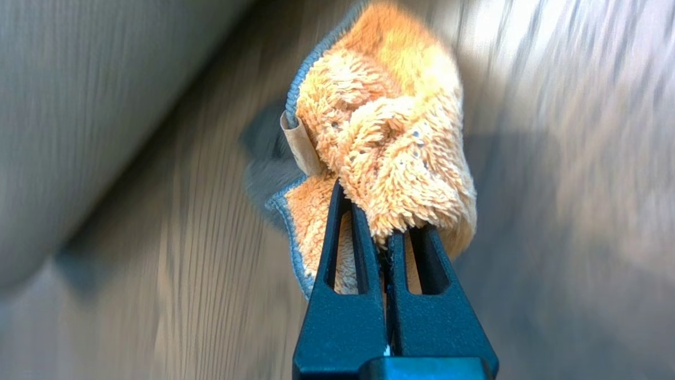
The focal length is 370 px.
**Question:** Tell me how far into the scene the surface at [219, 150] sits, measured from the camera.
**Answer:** 9.9 in.

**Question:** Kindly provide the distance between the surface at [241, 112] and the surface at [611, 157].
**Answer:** 7.6 in.

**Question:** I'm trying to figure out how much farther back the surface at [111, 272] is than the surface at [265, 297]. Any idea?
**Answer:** 5.9 in.

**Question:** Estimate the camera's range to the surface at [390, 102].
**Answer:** 4.8 in.

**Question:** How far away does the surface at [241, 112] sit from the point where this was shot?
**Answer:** 9.1 in.

